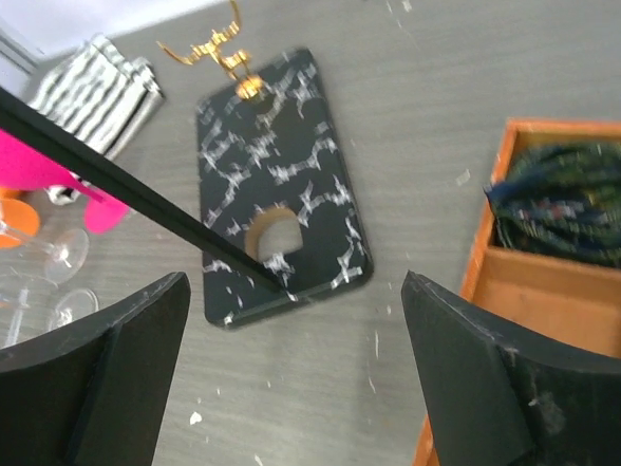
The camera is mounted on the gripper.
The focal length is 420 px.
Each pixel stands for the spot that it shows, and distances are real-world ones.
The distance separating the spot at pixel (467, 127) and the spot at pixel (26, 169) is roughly 0.388 m.
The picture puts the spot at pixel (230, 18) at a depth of 0.539 m.
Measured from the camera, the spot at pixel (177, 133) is 0.480 m away.
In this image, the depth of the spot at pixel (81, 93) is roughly 0.612 m.
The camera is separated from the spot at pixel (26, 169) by 0.374 m.
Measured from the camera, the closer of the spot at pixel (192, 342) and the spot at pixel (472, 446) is the spot at pixel (472, 446).
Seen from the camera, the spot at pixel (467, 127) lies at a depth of 0.323 m.
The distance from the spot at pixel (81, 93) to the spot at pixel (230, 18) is 0.261 m.
